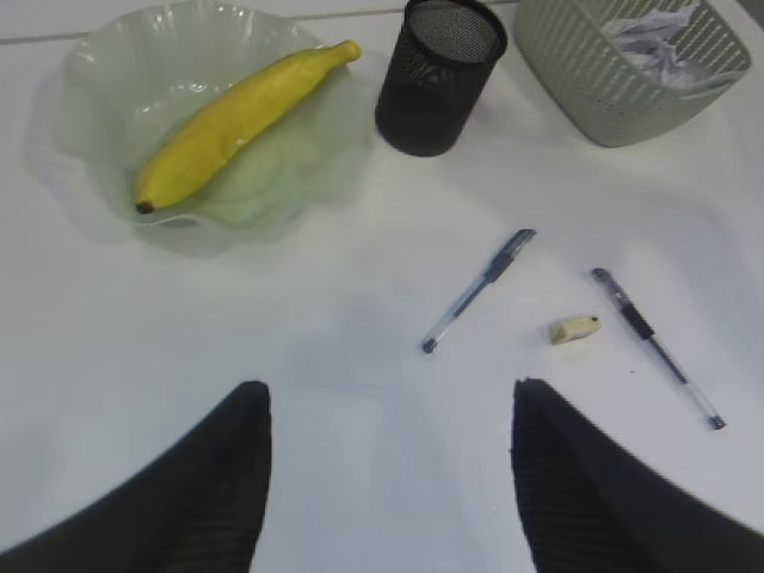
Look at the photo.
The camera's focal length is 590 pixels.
Fingertips to the yellow banana, what's the distance, in cm?
about 34.9 cm
